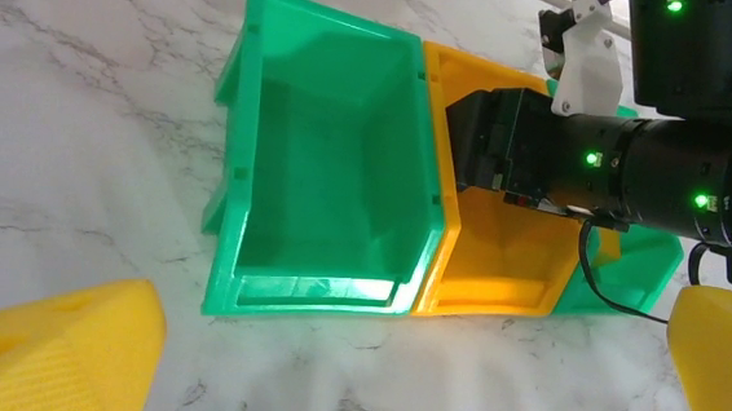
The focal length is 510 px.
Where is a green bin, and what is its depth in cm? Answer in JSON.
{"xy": [325, 213], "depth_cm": 34.1}
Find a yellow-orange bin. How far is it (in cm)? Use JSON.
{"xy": [506, 257], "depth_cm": 40.2}
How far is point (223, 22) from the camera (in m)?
0.37
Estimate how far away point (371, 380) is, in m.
0.31
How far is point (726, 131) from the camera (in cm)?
21.4
